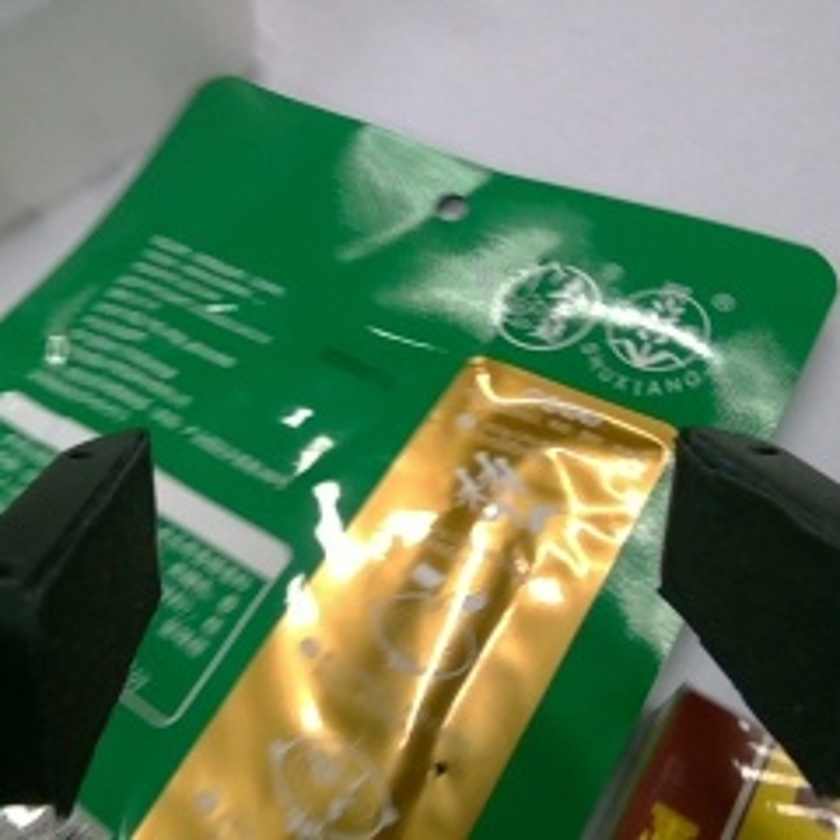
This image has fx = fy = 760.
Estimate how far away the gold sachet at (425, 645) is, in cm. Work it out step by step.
True size: about 4.4 cm
Endpoints: (302, 578), (536, 705)
Apparent size = sqrt((536 - 302)^2 + (705 - 578)^2) = 266 px
Distance from the camera = focal length * true size / apparent size = 760 * 4.4 / 266 = 12.6 cm
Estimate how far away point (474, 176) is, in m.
0.181
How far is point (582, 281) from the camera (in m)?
0.159
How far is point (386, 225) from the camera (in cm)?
17.9
